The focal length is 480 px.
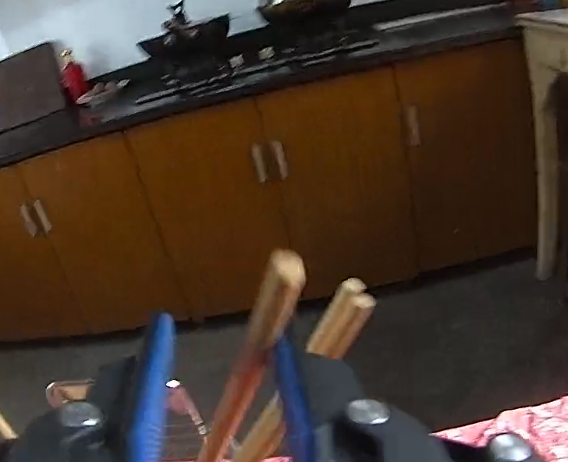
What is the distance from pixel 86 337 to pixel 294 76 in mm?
1194

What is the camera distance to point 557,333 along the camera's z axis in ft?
3.777

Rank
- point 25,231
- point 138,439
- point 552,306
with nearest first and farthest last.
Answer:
point 138,439
point 552,306
point 25,231

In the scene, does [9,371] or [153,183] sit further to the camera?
[9,371]

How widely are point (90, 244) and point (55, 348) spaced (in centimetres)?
51.6

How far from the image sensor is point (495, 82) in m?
1.199

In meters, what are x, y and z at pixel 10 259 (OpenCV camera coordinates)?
(-0.924, 0.107, 1.442)

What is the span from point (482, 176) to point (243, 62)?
0.788m

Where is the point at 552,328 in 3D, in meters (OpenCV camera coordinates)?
(0.760, 0.278, 1.175)

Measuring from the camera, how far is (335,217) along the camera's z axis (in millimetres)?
1383

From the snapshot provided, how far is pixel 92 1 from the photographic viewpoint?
1593mm

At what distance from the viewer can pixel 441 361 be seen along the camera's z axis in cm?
120.2

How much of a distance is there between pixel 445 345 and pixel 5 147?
149.7 centimetres

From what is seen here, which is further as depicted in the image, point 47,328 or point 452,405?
point 47,328

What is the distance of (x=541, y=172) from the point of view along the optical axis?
4.084ft

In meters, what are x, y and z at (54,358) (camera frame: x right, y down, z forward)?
(-0.821, 0.477, 1.560)

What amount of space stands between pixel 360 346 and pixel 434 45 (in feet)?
2.783

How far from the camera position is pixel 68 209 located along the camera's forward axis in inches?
53.43

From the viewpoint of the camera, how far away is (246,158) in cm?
129.6

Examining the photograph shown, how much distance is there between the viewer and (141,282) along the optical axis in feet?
4.862

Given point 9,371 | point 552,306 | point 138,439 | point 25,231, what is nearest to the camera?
point 138,439

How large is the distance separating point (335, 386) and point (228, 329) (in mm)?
1491
